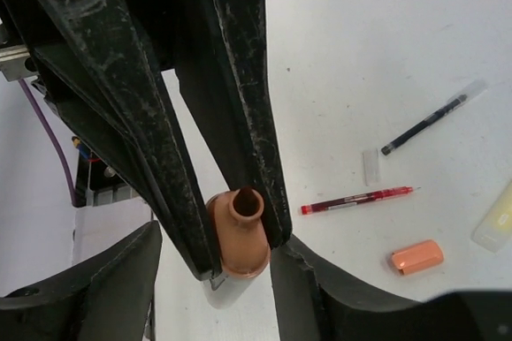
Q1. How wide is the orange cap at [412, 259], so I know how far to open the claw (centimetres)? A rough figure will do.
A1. 2 cm

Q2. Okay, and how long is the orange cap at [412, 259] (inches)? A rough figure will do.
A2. 2 in

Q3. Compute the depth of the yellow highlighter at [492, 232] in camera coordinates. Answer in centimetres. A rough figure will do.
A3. 31 cm

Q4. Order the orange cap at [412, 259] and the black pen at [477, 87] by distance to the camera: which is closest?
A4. The orange cap

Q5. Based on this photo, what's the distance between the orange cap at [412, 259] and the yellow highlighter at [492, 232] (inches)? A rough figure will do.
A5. 3 in

